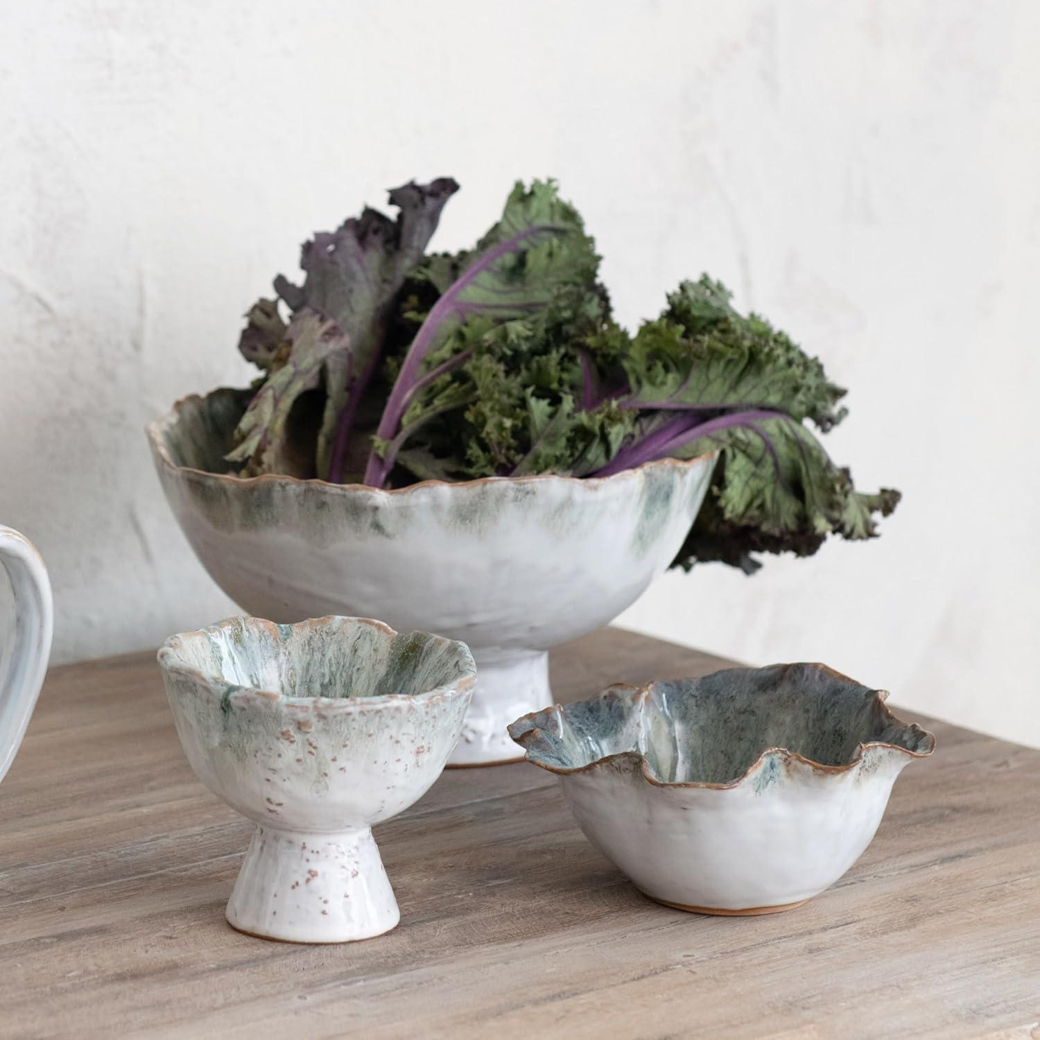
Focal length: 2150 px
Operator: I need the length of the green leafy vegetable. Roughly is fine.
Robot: About 33cm
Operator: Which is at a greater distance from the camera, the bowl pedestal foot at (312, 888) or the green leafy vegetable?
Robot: The green leafy vegetable
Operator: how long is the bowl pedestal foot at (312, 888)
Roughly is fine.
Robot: About 6cm
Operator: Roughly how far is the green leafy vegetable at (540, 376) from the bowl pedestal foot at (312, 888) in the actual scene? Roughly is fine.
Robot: About 30cm
